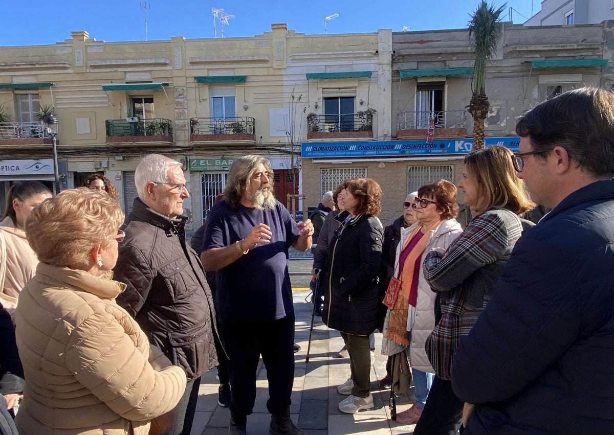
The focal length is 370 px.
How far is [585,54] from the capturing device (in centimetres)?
1506

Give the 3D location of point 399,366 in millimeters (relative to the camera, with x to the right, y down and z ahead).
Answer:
(671, 1082, 2676)

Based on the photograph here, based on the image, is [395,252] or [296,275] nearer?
[395,252]

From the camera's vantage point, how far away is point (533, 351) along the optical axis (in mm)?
949

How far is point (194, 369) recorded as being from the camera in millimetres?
1917

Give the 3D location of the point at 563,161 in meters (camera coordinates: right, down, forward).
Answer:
(0.74, -0.16, 1.07)

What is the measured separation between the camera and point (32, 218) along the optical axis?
1.30 m

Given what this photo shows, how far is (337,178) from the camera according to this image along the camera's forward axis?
16.3m

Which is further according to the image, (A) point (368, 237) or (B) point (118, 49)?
(B) point (118, 49)

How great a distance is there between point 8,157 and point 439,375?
20.3 metres

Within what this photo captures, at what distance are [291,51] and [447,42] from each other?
6631 mm

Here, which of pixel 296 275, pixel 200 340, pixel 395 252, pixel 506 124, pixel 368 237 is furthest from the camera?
pixel 506 124

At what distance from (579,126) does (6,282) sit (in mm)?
2749

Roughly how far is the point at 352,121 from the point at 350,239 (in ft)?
45.6

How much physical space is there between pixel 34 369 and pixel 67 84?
1884 cm

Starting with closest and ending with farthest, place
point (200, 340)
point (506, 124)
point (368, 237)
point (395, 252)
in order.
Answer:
point (200, 340), point (368, 237), point (395, 252), point (506, 124)

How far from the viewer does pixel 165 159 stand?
2.14 metres

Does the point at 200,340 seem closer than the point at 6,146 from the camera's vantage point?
Yes

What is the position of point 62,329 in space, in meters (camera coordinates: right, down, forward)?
(-0.79, 0.36, 1.19)

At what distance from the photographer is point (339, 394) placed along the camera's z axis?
3186 millimetres

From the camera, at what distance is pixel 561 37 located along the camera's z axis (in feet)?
50.1

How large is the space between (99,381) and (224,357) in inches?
42.6

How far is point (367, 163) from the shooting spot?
16.0m
